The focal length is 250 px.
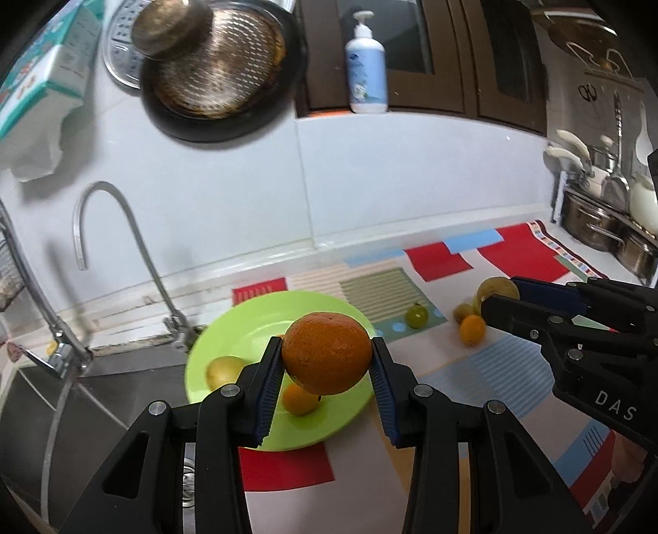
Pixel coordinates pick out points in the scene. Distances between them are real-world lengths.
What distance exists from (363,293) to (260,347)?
0.534ft

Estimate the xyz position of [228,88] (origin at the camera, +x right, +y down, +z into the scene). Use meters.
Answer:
(-0.112, -0.220, 0.214)

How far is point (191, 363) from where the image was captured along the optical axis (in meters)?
0.247

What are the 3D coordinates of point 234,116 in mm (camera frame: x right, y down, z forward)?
(-110, -195, 244)

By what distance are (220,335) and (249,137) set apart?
0.262 meters

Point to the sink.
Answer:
[49, 411]

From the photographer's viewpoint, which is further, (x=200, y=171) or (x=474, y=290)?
(x=474, y=290)

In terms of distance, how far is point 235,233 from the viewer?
0.359m

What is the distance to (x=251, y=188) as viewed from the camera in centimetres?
32.9

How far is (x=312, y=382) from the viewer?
99 mm

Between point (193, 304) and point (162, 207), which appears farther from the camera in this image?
point (193, 304)

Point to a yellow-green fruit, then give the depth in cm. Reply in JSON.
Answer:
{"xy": [224, 371], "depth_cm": 20.9}

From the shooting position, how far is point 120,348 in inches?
12.54

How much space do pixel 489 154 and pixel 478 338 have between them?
0.381m

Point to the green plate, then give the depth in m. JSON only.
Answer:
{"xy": [247, 329], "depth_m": 0.307}

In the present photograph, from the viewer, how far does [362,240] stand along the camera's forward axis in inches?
16.26

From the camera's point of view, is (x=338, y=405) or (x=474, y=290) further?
(x=474, y=290)

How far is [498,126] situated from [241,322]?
1.941 feet

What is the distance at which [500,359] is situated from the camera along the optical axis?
0.228 m

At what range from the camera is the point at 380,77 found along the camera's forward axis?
0.933 ft
